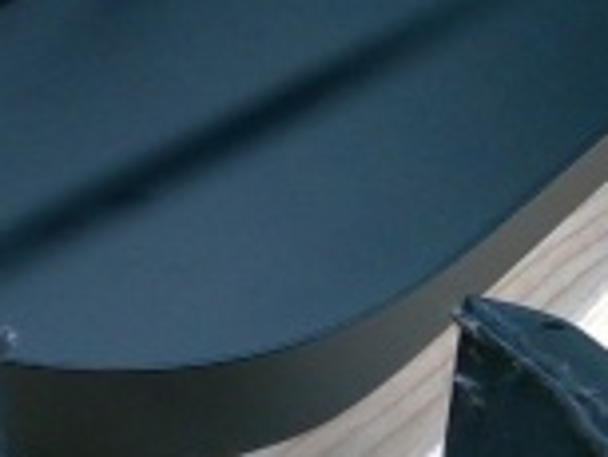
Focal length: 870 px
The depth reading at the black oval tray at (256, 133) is 20.1 centimeters.
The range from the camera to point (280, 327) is 16.4 centimeters.
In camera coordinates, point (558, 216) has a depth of 18.4 centimeters.
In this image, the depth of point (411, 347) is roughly 15.7 centimeters.
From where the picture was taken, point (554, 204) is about 17.3 centimeters away.
